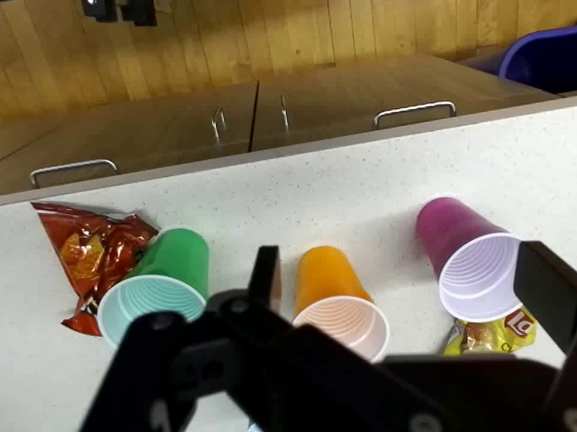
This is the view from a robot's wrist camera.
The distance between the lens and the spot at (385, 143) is 43 cm.
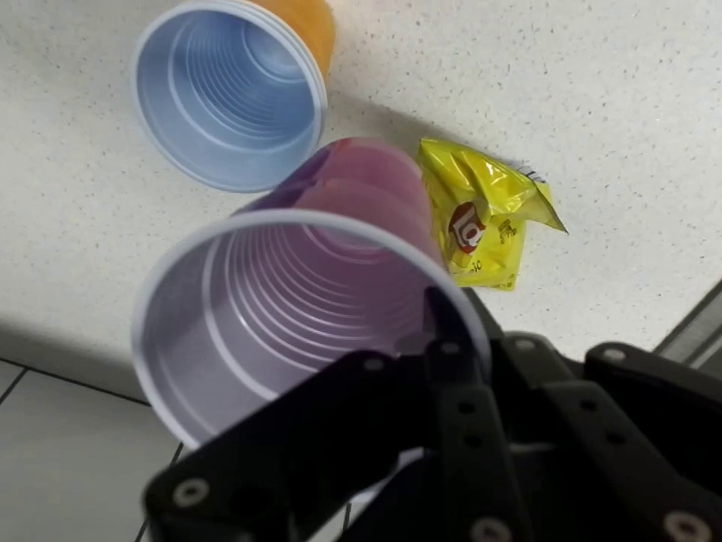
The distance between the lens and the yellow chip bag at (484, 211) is 33 cm.
